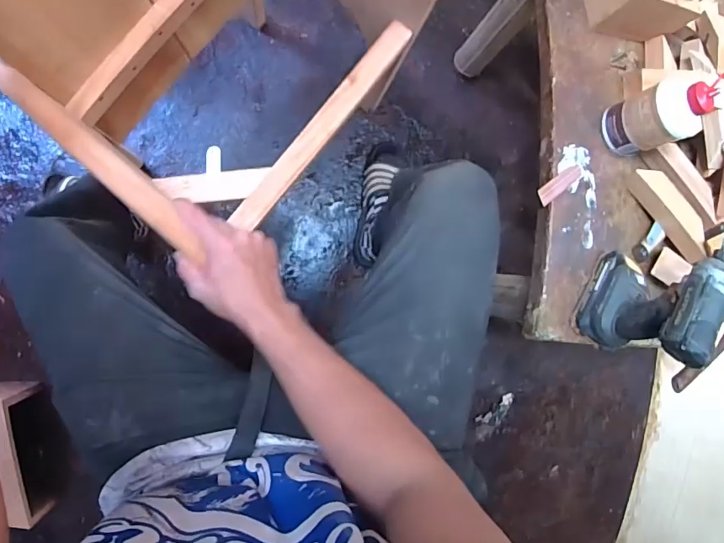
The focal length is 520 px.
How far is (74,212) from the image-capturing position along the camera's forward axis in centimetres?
70.4

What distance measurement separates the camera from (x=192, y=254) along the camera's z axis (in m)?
0.51

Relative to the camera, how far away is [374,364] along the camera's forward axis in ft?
1.81

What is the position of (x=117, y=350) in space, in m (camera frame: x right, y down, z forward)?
(-0.260, 0.092, 0.514)

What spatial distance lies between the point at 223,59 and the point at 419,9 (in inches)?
24.40

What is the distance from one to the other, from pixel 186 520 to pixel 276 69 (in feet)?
3.28

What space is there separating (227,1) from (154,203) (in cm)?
49.0

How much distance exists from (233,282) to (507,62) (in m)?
1.06

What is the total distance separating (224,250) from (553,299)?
41.9 cm

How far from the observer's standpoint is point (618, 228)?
66.1 centimetres

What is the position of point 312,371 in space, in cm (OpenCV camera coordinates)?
(-4.3, 9.2, 47.3)

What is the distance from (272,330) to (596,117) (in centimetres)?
51.9

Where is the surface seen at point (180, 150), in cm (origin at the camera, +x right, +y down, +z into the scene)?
(-39.9, -27.0, 107.7)

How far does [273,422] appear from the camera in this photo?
519 mm

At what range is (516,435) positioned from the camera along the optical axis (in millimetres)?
1223

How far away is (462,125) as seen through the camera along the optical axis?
1.18 meters

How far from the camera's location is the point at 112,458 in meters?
0.51

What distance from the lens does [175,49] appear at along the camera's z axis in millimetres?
748
